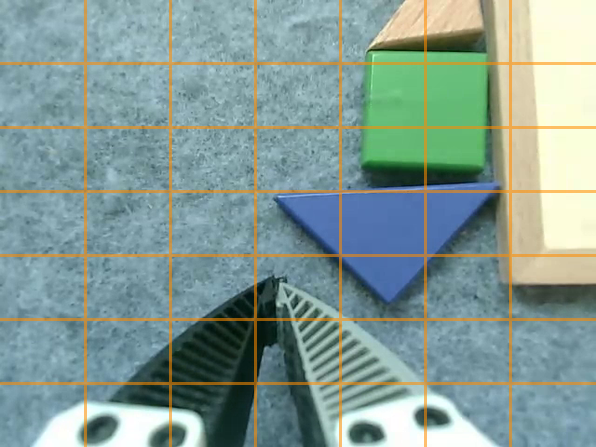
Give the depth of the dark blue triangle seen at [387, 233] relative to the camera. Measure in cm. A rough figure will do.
12
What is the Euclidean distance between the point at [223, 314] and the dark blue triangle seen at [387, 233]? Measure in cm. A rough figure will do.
5
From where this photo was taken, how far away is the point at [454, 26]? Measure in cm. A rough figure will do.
12
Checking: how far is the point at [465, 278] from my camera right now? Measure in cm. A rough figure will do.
12
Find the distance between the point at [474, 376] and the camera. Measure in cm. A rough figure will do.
12
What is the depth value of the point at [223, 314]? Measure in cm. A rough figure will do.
11
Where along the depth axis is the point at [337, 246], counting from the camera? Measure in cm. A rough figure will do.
12
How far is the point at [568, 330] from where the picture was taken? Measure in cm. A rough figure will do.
12
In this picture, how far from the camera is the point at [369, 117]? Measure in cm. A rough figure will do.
12
